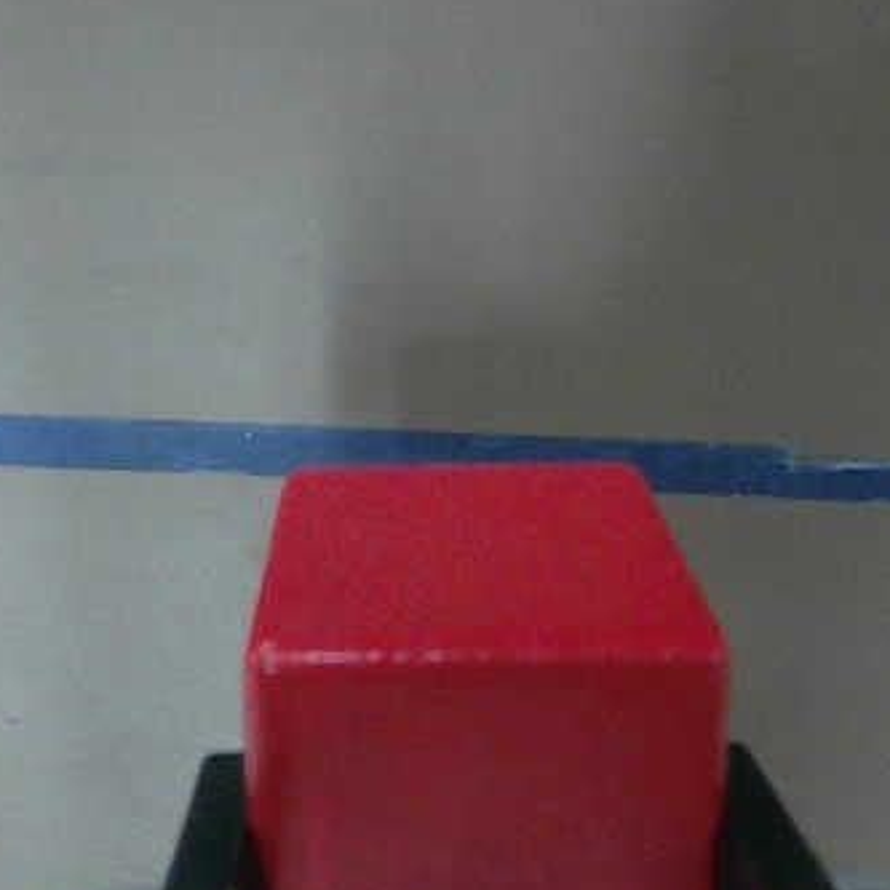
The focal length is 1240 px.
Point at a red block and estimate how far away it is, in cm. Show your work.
Pixel: (487, 661)
Edges: (249, 737), (722, 737)
Size in the image = 722 - 249 = 473 px
Actual size ≈ 5.0 cm
Distance from the camera = focal length × actual size / size in the image = 1240 × 5.0 / 473 = 13.1 cm
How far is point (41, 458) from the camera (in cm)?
23.3
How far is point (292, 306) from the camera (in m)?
0.222
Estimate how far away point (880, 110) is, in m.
0.207
